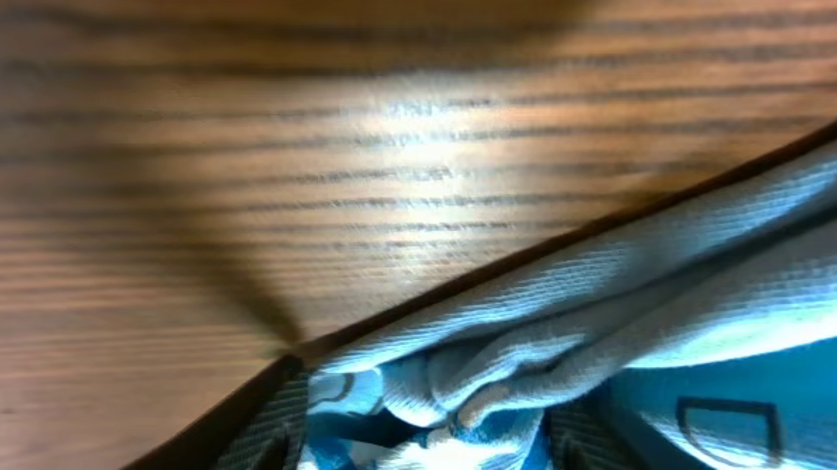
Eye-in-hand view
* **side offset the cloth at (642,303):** right by 3.6 centimeters
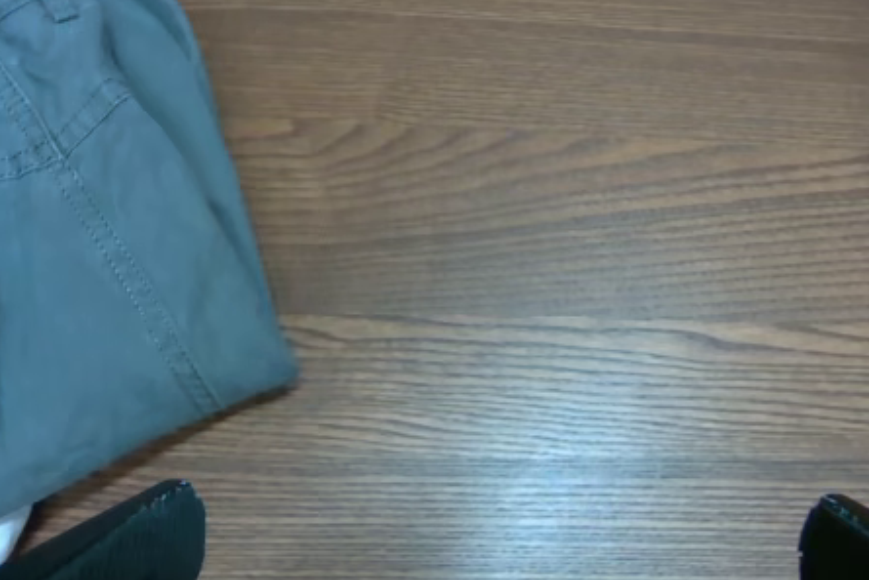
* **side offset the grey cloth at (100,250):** left by 16.4 centimeters
